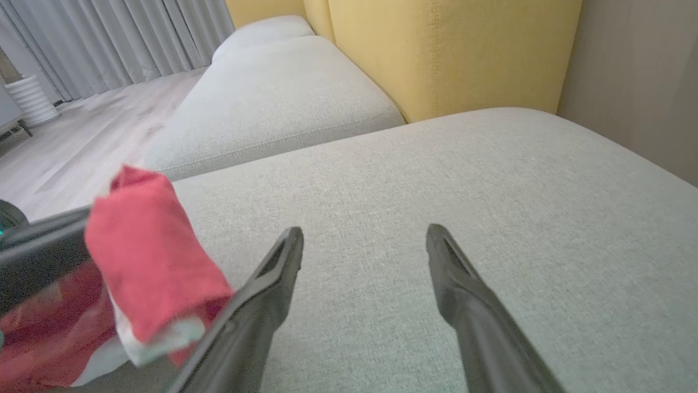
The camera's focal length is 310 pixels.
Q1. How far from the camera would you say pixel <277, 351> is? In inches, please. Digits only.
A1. 8.0

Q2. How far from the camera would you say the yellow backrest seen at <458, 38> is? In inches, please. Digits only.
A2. 20.1

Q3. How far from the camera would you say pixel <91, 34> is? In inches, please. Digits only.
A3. 119.1

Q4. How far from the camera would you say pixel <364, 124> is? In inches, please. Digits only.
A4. 24.5

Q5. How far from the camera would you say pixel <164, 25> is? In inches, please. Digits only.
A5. 122.8

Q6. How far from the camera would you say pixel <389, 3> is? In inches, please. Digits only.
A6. 25.1

